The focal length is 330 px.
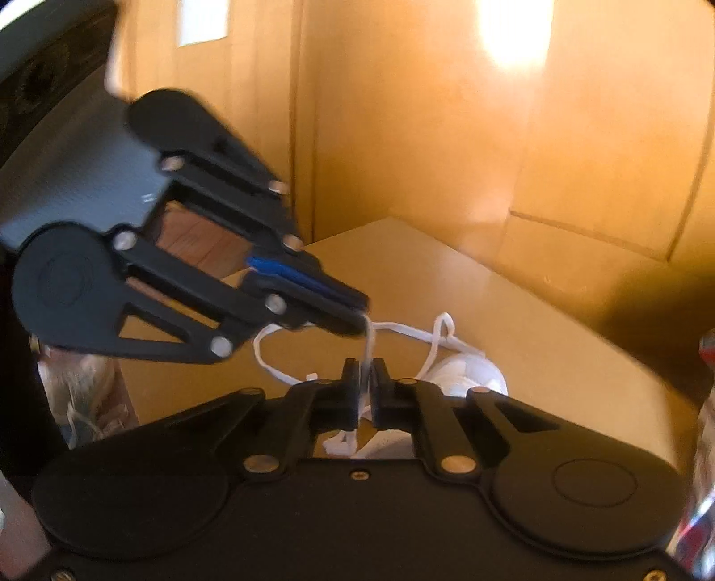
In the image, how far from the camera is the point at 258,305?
135 millimetres

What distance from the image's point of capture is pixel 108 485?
0.04 meters

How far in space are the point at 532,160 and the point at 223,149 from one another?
21.09 inches

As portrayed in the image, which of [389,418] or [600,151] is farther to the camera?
[600,151]

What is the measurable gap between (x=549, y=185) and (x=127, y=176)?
0.61 m

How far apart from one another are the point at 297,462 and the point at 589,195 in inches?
25.88

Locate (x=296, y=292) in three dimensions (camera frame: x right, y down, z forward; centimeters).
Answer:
(-2.8, -0.3, 14.6)

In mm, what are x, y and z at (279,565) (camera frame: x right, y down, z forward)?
(-12, 40, 37)

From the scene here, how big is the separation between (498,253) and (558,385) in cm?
33.7

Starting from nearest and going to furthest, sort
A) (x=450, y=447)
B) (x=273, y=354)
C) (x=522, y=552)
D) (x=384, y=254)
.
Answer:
1. (x=522, y=552)
2. (x=450, y=447)
3. (x=273, y=354)
4. (x=384, y=254)

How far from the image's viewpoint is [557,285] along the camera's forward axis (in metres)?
0.62

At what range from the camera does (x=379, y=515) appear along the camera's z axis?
0.05 metres

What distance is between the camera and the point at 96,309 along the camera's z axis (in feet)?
0.28

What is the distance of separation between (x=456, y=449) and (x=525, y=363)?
0.35 m

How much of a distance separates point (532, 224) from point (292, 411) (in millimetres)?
606

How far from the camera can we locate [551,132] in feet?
1.44

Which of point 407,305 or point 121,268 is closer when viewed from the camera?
point 121,268

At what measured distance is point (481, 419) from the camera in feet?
0.27

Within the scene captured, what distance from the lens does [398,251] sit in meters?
0.55

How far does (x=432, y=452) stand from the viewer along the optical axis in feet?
0.21

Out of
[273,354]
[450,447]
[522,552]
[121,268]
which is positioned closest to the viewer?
[522,552]

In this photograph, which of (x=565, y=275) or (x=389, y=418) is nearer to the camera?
(x=389, y=418)

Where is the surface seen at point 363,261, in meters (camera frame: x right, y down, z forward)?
(0.007, -0.061, 0.523)
